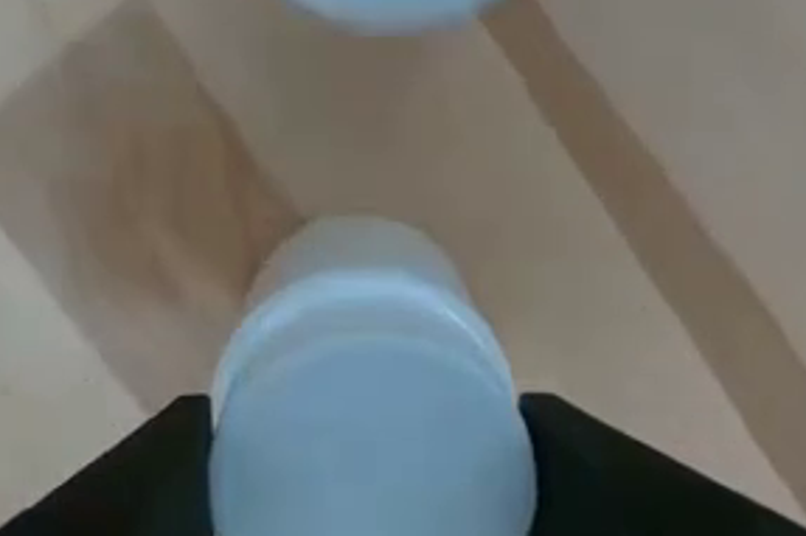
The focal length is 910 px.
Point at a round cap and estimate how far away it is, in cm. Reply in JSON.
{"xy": [369, 467], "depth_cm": 9.6}
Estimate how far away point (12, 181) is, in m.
0.16
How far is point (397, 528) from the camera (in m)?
0.10
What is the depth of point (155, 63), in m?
0.16
